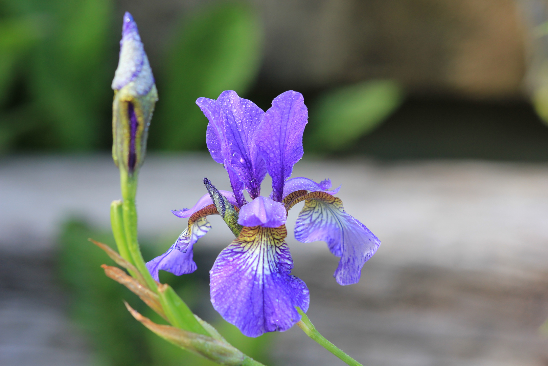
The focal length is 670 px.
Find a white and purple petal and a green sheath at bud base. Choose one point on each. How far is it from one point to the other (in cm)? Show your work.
White and purple petal: pixel (258, 283), depth: about 18.5 cm
Green sheath at bud base: pixel (131, 126), depth: about 18.9 cm
Difference in the image plane: about 5.6 cm
Depth difference = 18.9 - 18.5 = 0.4 cm
Distance = sqrt(difference in the image plane^2 + depth difference^2) = sqrt(5.6^2 + 0.4^2) = 5.6 cm
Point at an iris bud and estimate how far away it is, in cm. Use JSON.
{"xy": [131, 100], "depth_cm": 18.6}
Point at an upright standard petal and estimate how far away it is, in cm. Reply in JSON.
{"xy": [235, 141], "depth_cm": 21.8}
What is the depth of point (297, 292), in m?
0.185
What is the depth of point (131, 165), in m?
0.191
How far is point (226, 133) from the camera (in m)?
0.215
